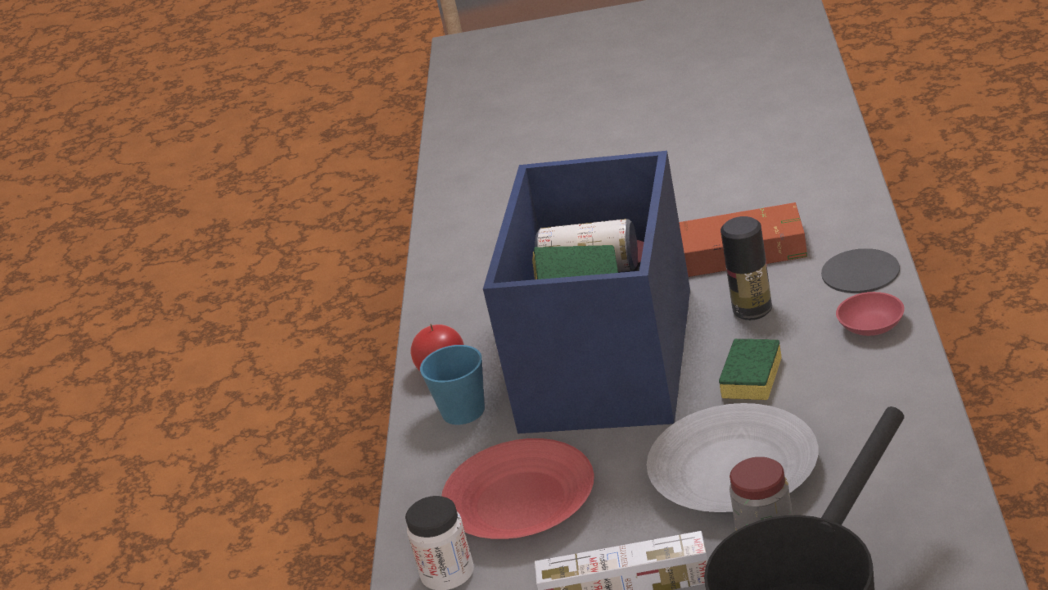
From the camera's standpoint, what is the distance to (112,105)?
510.1 centimetres

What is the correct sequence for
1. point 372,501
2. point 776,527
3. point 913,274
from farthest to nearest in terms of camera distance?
point 372,501 > point 913,274 > point 776,527

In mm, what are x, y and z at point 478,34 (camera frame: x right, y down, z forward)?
(-85, -485, 3284)

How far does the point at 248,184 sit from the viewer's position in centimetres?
450.9

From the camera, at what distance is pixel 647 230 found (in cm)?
214.6

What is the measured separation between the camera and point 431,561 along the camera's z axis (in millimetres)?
1969

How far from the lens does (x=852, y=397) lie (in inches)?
84.82

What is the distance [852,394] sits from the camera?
2158 mm

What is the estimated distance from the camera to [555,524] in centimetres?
202.1

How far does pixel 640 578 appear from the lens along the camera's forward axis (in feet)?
6.289

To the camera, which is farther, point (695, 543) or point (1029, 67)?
point (1029, 67)

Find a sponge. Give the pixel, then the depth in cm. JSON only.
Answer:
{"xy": [750, 369], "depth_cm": 219.4}

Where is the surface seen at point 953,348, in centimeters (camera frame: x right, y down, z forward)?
(82.1, 10.2, 336.3)

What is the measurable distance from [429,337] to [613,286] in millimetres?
347

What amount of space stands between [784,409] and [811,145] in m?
0.662

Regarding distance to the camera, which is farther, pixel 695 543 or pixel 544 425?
pixel 544 425

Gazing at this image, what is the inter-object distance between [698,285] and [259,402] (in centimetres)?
148.4

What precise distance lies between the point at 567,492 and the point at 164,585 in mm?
1361

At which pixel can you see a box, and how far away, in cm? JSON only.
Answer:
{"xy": [629, 566], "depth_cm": 190.7}
